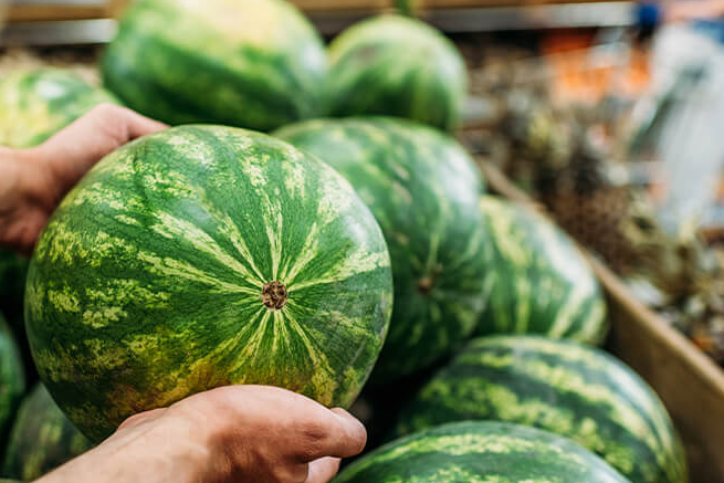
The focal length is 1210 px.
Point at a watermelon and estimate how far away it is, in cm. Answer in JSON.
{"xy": [203, 277], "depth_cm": 81.1}
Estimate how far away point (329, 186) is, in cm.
88.5
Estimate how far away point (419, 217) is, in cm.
108.8
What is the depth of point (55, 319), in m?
0.829
